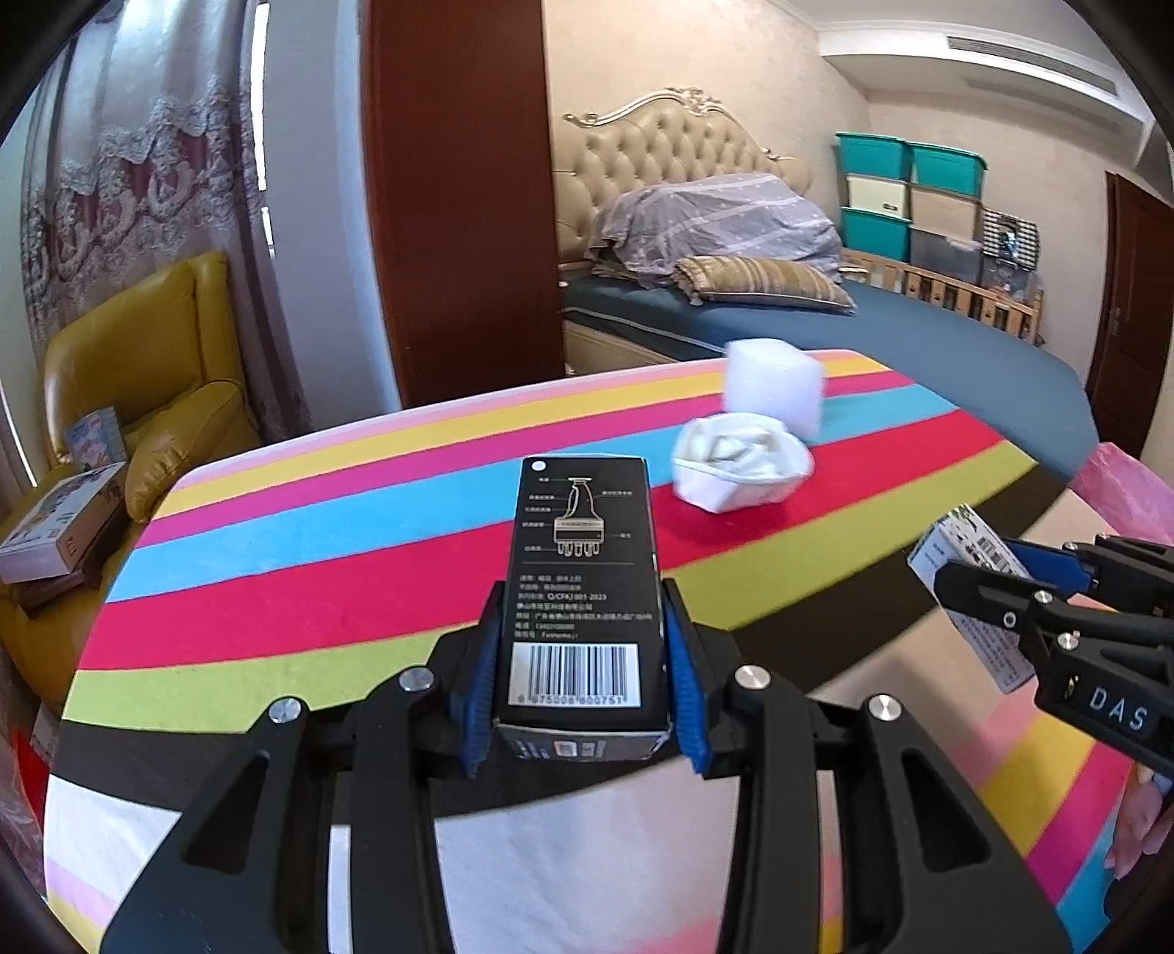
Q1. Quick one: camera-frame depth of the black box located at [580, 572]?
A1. About 11.5 centimetres

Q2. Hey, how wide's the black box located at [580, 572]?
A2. About 3.9 centimetres

